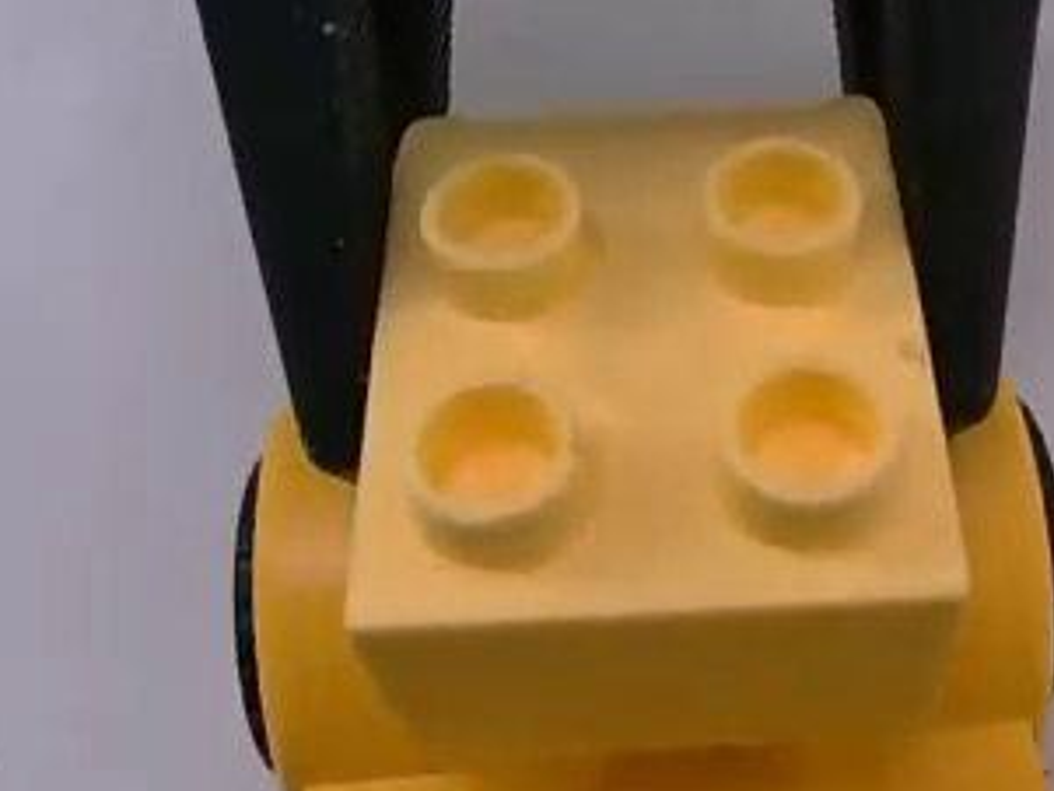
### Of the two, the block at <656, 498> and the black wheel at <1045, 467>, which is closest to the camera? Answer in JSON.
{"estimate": "block"}

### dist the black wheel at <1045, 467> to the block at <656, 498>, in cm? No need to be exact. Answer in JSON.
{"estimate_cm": 4}

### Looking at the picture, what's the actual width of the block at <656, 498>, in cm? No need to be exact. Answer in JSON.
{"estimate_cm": 3}

